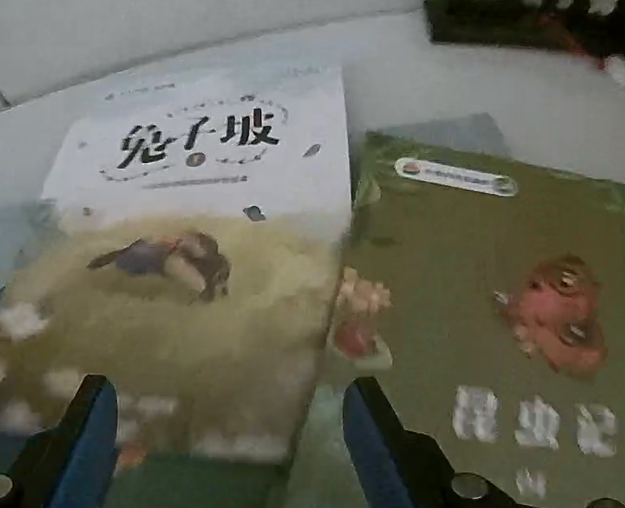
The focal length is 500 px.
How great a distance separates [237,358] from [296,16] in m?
0.213

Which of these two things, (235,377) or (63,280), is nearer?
(235,377)

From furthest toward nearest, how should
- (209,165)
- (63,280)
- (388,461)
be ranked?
(209,165)
(63,280)
(388,461)

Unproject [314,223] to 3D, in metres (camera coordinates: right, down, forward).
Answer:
(0.001, -0.012, 0.209)

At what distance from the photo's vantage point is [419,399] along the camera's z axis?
0.165 meters

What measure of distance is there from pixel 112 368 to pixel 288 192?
0.105 m

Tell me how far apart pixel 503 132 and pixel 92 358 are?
0.225m

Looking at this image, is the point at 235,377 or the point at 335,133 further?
the point at 335,133

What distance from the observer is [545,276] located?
7.42 inches

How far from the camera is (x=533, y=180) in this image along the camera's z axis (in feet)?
0.704

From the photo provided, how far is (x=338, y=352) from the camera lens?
17.6cm

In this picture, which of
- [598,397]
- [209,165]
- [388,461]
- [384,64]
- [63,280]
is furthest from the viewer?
[384,64]

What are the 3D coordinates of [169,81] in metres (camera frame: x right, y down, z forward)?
(-0.083, -0.105, 0.280)

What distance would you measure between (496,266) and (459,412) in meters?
0.061

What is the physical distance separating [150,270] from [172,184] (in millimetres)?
49

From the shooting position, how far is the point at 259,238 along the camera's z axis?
0.207m

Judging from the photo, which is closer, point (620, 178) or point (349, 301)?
point (349, 301)

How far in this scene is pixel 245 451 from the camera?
0.161m

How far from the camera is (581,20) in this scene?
0.260 m

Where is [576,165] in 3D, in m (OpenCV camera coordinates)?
(0.139, -0.045, 0.232)

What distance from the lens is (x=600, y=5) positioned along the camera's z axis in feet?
0.849

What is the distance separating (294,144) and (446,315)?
0.109 meters

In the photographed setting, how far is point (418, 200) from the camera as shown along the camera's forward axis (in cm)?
20.9
